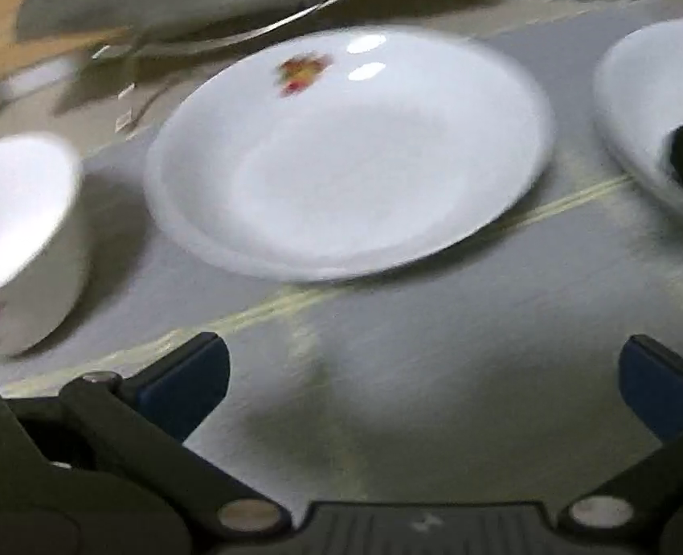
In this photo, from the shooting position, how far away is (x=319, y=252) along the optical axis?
0.248 metres

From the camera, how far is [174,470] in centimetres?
7.6

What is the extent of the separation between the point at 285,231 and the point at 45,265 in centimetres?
10.4

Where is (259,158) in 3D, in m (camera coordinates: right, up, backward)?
(-0.041, 0.059, -0.294)

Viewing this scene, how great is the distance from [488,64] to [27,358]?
0.260m

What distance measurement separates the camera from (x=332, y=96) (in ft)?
1.039

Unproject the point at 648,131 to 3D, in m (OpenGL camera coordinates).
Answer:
(0.153, 0.071, -0.265)

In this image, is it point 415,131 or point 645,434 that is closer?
point 645,434

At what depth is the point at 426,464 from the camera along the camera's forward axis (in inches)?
7.31

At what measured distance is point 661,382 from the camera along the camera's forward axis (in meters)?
0.109

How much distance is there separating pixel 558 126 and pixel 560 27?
118 mm

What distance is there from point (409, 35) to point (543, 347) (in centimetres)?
19.0

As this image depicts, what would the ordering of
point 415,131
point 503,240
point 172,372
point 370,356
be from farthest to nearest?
point 415,131, point 503,240, point 370,356, point 172,372

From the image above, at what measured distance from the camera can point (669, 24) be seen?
0.272 m

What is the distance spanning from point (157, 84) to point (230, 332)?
223 millimetres

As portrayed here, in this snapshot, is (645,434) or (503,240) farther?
(503,240)

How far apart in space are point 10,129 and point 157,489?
1.282ft

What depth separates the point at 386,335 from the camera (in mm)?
221

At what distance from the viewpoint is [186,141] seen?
278 millimetres

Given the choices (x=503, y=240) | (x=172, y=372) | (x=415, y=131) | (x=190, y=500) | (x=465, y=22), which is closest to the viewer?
(x=190, y=500)

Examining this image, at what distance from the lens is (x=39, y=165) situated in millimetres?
248

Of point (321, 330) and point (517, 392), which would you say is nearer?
point (517, 392)

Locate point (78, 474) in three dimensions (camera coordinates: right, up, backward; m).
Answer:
(-0.035, -0.026, -0.070)
